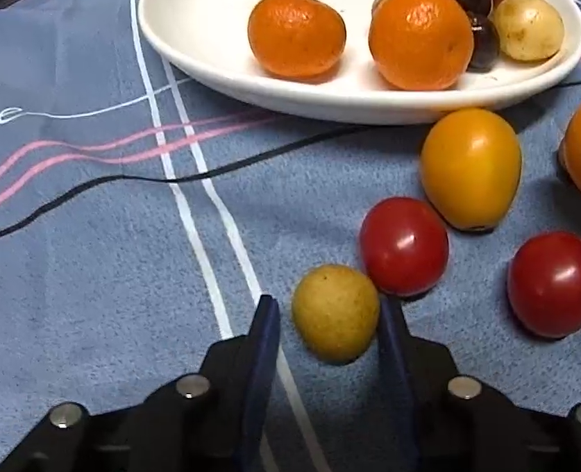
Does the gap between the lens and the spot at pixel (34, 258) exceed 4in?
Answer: yes
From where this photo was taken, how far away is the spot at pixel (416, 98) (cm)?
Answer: 13.3
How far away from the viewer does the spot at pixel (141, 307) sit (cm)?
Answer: 13.9
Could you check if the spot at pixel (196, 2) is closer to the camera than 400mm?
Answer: yes
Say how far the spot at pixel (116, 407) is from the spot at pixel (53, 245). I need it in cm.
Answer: 7.2
